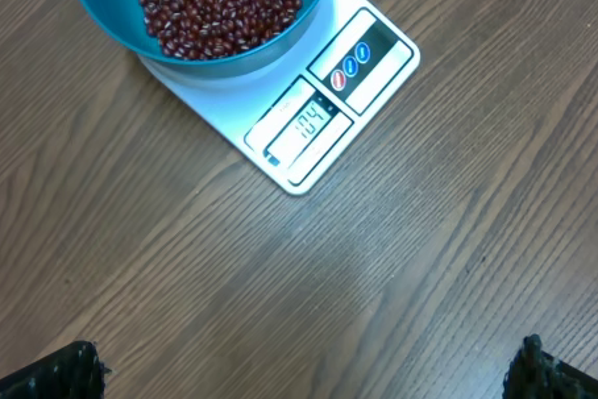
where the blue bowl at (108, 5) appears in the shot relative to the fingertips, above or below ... Above.
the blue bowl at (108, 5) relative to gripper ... Left 5.1 inches; up 2.9 inches; forward 9.2 inches.
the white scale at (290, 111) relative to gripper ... Left 0.6 inches; up 0.0 inches; forward 10.0 inches.
